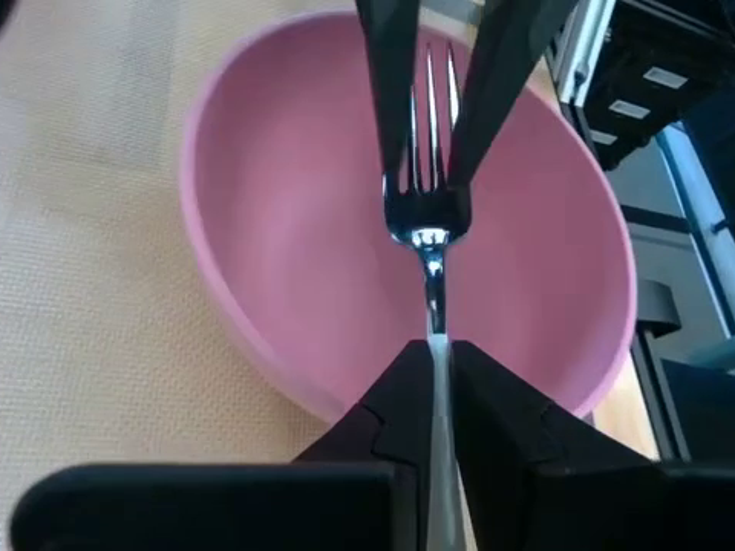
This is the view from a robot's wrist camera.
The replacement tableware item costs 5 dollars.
Q1. Which one's further back, the pink bowl at pixel (x=287, y=230) or the silver fork at pixel (x=429, y=230)?
A1. the pink bowl

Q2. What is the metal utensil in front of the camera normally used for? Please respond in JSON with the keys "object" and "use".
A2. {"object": "fork", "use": "picking up and eating food"}

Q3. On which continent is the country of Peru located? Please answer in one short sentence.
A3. Peru is located in South America.

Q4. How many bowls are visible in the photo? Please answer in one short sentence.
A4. There is one bowl visible in the photo.

Q5. Could you estimate how far the spot at (x=645, y=231) is from the camera? Report lengths in mm.
A5. 1652 millimetres

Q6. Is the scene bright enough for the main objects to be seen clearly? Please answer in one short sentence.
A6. Yes, the scene is bright enough for the main objects to be seen clearly.

Q7. Looking at this photo, would you say the spot at (x=720, y=84) is nearer to the camera than the spot at (x=184, y=311)?
A7. no

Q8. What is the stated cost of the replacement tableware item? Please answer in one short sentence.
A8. The replacement tableware item costs 5 dollars.

